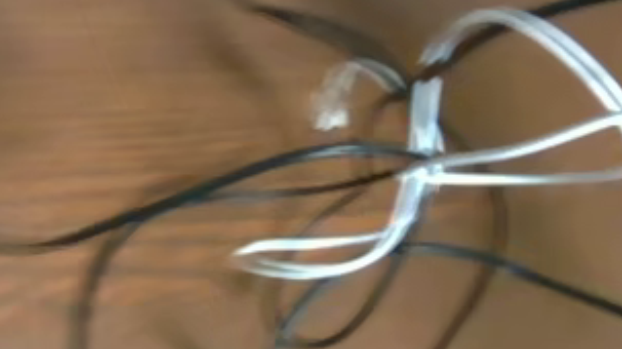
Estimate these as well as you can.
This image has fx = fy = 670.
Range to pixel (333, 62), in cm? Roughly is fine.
Pixel (333, 62) sits about 50 cm away.
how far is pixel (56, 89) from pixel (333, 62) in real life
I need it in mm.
About 213 mm.
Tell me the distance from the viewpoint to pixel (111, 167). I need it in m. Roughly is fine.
It's about 0.37 m away.
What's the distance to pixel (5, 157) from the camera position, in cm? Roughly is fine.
Roughly 33 cm.
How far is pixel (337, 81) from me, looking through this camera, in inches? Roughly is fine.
20 in from the camera.
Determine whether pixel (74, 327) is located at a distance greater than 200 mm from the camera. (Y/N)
Y.
